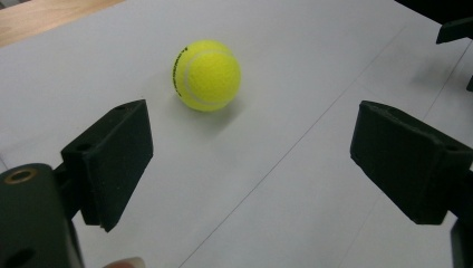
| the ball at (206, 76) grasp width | 6.2 cm |
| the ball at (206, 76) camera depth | 20.7 cm |
